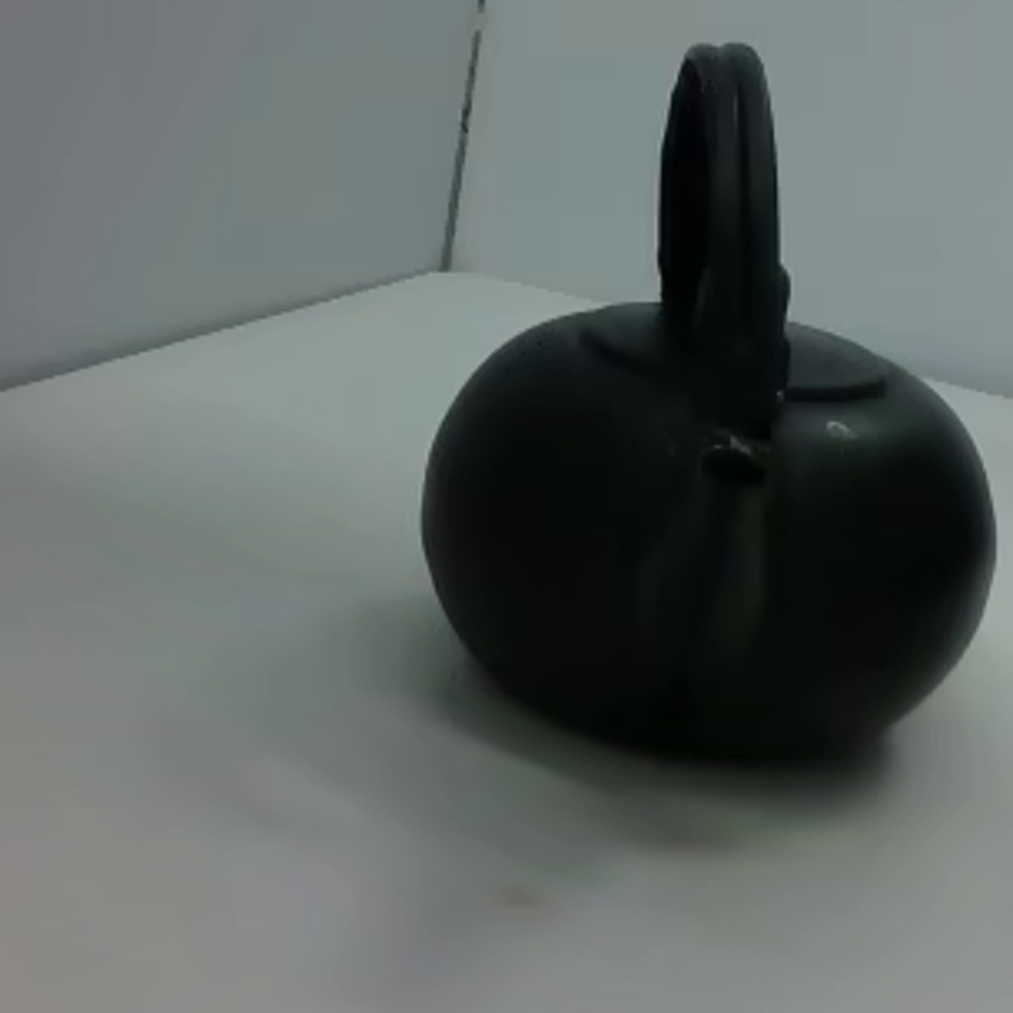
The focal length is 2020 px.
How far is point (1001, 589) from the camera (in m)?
0.604
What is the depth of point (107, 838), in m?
0.394
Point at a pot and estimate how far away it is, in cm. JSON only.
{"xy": [715, 539], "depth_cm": 41.6}
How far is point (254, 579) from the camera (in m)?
0.535
